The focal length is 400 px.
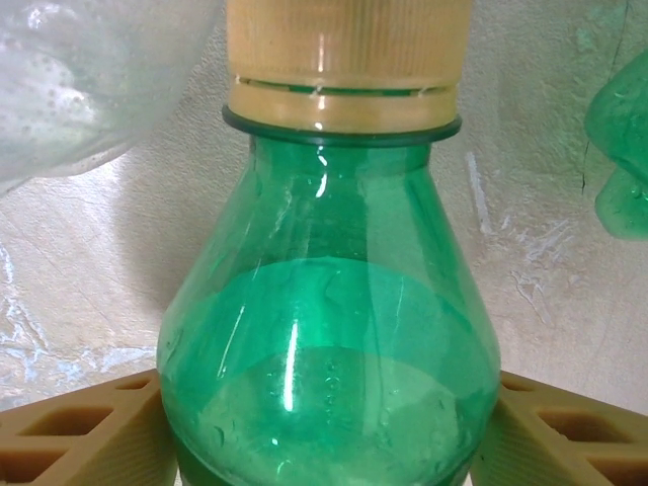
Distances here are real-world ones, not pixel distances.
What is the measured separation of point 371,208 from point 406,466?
39 mm

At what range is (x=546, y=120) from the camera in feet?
0.308

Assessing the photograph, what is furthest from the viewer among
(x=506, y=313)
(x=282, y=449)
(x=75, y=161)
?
(x=506, y=313)

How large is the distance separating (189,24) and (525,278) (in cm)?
10.9

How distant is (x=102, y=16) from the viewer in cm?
7.2

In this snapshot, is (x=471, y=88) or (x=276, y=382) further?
(x=471, y=88)

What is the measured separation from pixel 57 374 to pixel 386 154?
11.3 centimetres

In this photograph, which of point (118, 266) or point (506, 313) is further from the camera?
point (506, 313)

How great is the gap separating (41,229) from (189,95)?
4.8 centimetres

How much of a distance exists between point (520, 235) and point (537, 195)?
0.012 metres

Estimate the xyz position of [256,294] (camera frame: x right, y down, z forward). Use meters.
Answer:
(-0.010, 0.008, 0.061)

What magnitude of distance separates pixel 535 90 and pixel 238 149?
0.068 m

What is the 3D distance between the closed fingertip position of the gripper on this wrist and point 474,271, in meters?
0.054

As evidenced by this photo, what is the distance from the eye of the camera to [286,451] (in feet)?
0.188

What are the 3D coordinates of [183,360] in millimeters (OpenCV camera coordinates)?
(-23, 20, 66)

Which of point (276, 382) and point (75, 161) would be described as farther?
point (75, 161)

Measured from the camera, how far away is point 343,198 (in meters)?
0.062

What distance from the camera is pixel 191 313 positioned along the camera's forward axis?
0.221ft

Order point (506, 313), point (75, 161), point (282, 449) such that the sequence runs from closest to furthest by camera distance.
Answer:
point (282, 449) → point (75, 161) → point (506, 313)

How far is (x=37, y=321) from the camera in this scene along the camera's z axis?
0.104 m

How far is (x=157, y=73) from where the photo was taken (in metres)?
0.078

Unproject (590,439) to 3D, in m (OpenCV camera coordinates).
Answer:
(0.047, 0.035, 0.069)

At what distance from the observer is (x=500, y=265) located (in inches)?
4.50

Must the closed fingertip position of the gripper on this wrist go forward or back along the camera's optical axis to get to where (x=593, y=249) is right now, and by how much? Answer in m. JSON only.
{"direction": "forward", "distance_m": 0.022}

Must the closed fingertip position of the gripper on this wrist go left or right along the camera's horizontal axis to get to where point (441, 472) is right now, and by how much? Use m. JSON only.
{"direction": "right", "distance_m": 0.018}

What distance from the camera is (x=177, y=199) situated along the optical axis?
92mm

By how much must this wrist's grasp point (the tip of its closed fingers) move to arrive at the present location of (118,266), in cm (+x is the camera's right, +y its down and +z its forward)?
(-5.1, -2.7, 0.5)
